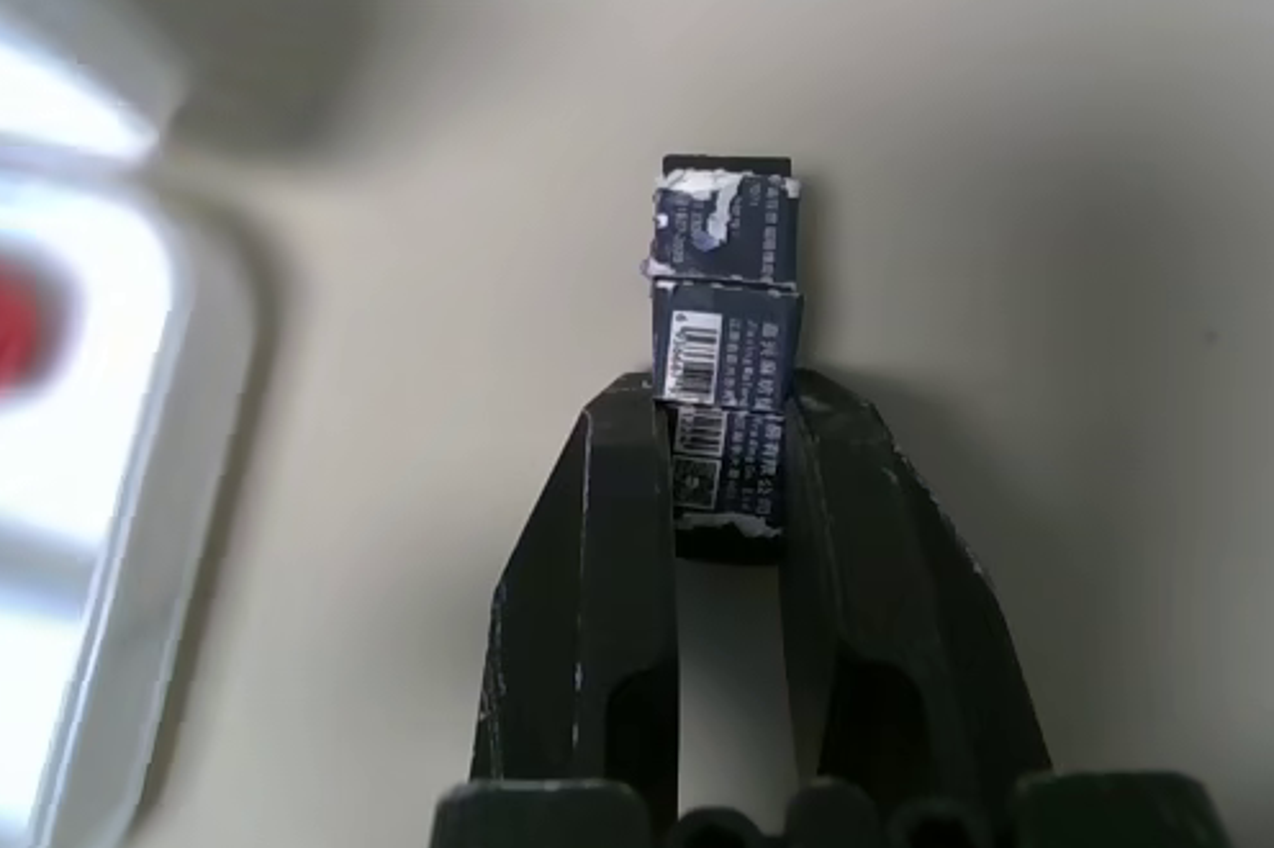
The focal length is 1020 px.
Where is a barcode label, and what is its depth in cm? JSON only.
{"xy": [694, 332], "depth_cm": 11.3}
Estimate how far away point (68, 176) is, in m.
0.12
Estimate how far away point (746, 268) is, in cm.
11.3
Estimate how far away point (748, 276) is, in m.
0.11
